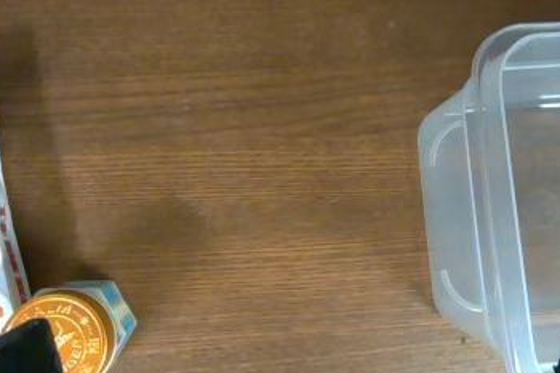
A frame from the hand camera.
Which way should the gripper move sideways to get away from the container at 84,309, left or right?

Right.

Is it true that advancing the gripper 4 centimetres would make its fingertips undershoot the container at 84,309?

Yes.

